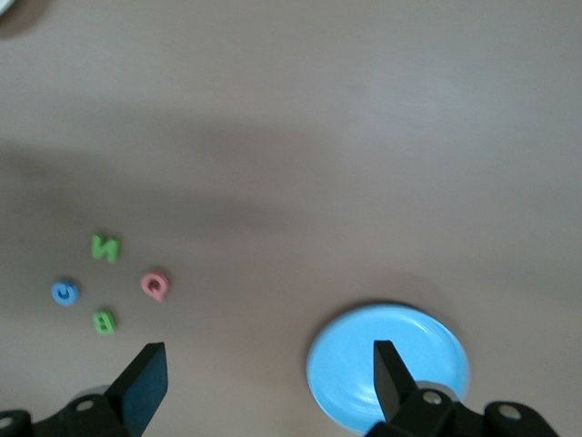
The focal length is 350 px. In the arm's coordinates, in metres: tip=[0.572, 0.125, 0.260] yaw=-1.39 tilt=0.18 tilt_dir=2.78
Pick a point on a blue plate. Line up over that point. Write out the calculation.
Blue plate: pixel (340, 360)
Going straight down, the gripper lands at: (302, 211)
Offset right in the picture ≈ 0.051 m
Offset up in the picture ≈ -0.200 m
Picture right, in the arm's axes = (cos(yaw), sin(yaw)) = (cos(-1.39), sin(-1.39)) = (0.180, -0.984)
Picture up, in the arm's axes = (-sin(yaw), cos(yaw)) = (0.984, 0.180)
Move = offset right × picture right + offset up × picture up = 0.051 × (0.180, -0.984) + (-0.200) × (0.984, 0.180) = (-0.188, -0.086) m
Target = tip + move = (0.572, 0.125) + (-0.188, -0.086) = (0.384, 0.039) m
Length of the move = √((-0.188)² + (-0.086)²) = 0.207 m
Lined up before the move (within 0.02 m)? 0.207 ≥ 0.02, so no
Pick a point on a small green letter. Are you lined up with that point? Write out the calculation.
Small green letter: pixel (104, 246)
Going straight down, the gripper lands at: (302, 211)
Offset right in the picture ≈ -0.249 m
Offset up in the picture ≈ -0.046 m
Picture right, in the arm's axes = (cos(yaw), sin(yaw)) = (cos(-1.39), sin(-1.39)) = (0.180, -0.984)
Picture up, in the arm's axes = (-sin(yaw), cos(yaw)) = (0.984, 0.180)
Move = offset right × picture right + offset up × picture up = -0.249 × (0.180, -0.984) + (-0.046) × (0.984, 0.180) = (-0.090, 0.237) m
Target = tip + move = (0.572, 0.125) + (-0.090, 0.237) = (0.482, 0.362) m
Length of the move = √((-0.090)² + 0.237²) = 0.254 m
Lined up (within 0.02 m)? 0.254 ≥ 0.02, so no
